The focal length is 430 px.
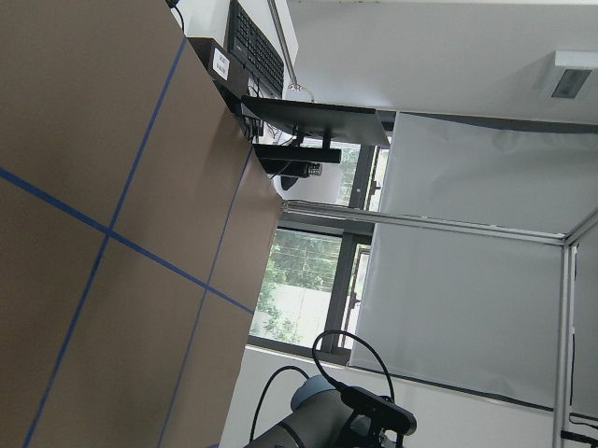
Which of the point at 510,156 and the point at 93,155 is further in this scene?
the point at 510,156

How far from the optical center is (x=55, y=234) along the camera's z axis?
1.925 feet

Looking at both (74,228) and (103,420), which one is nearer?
(74,228)

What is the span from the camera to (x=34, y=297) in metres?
0.57

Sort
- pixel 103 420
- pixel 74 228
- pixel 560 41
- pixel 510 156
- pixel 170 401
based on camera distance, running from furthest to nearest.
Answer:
pixel 510 156, pixel 560 41, pixel 170 401, pixel 103 420, pixel 74 228

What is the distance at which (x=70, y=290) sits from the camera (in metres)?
0.63

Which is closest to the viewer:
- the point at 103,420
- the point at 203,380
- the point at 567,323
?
the point at 103,420

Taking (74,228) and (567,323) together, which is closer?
(74,228)

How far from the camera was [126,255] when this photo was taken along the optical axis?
742 mm

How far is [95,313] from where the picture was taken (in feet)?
2.26

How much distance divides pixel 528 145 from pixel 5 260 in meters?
3.02

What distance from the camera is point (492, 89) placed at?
2629mm

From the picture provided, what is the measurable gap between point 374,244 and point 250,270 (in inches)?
61.61

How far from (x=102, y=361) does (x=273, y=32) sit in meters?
1.23

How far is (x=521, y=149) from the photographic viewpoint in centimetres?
283.0

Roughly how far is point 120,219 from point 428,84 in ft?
8.02

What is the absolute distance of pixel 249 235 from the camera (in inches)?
50.20

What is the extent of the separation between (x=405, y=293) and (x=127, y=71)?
2268 mm

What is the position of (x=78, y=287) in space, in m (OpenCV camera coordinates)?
(-0.327, 0.091, 0.641)

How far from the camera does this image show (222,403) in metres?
1.27

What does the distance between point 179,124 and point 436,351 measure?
7.125ft

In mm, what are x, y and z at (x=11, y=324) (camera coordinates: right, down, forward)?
(-359, 123, 540)

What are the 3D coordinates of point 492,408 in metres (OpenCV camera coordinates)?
(1.021, 0.962, 2.279)
